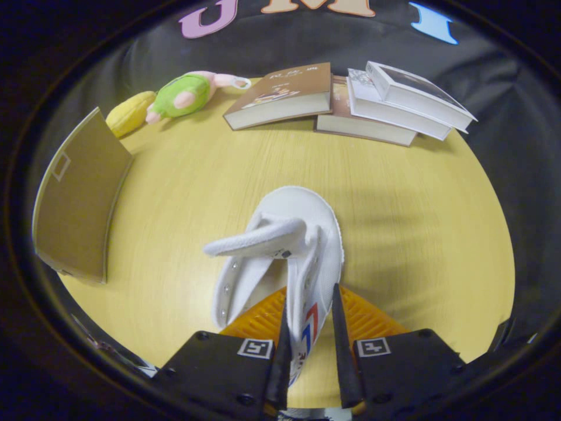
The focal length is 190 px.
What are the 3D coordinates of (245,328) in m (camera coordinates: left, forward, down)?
(0.023, 0.087, 0.074)

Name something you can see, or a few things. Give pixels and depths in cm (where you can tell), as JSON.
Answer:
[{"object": "brown cardboard panel", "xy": [78, 199]}, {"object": "white high-top shoe", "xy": [294, 245]}, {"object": "wooden table", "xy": [405, 199], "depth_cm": 20.2}, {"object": "yellow plush", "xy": [130, 113]}]

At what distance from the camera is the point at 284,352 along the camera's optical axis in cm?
6.6

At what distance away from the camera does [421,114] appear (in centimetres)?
18.3

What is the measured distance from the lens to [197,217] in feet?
0.72

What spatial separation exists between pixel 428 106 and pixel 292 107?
0.645ft

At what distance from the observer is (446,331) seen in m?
0.11

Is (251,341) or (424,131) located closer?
(251,341)

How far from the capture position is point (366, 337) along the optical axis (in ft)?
0.22

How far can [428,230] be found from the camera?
17.8 centimetres

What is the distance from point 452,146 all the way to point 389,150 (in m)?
0.18

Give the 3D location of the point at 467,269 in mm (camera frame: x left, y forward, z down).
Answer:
(-231, 143, 85)

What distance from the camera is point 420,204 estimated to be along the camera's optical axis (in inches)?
7.74

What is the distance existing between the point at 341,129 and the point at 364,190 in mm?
122

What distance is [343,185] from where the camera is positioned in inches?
8.65

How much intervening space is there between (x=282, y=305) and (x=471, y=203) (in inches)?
12.34

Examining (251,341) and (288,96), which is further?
(288,96)

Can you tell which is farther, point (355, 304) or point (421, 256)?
point (421, 256)
